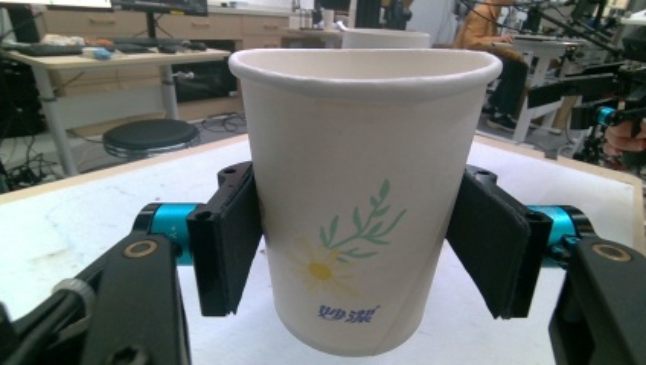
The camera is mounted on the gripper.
1. I want to know how far the surface at (150,81) is from the camera. I need it in millimeters. No need to be exact. Number only.
1856
2. How far off is the upright cup @ (364,198) from whoever took this picture? I need it in millimeters. No need to be exact. Number only.
73
3. What is the depth value of the surface at (223,35)? I need it in millimeters. No need to be exact. Number only.
2575
4. What is the true 3D distance from the upright cup @ (364,198) to the surface at (150,81)? I need it in millimeters. No need to be exact. Number only.
2118
5. how far the surface at (223,35) from the surface at (255,31)
I need it in millimeters. No need to be exact. Number only.
290
6. For this image, is the surface at (474,260) less than 40 mm away from the camera? Yes or no?
No
7. The surface at (553,233) — depth? I need it in millimeters. No need to be exact. Number only.
74
